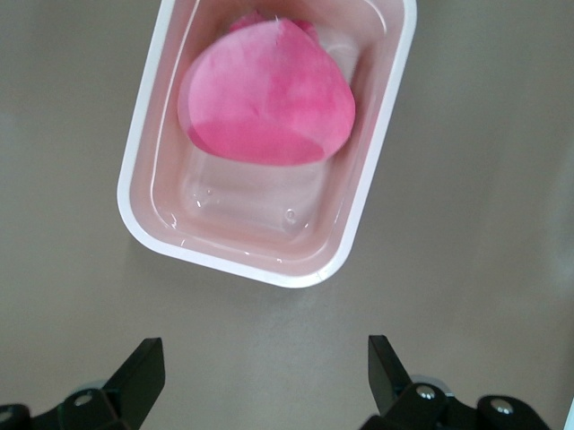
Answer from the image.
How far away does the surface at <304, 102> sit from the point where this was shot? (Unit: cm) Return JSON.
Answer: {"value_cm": 33.1}
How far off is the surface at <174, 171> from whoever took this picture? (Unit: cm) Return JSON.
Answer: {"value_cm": 42.1}
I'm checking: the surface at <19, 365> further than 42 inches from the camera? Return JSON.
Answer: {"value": false}
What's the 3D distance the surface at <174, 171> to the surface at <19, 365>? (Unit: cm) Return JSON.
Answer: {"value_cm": 36.7}
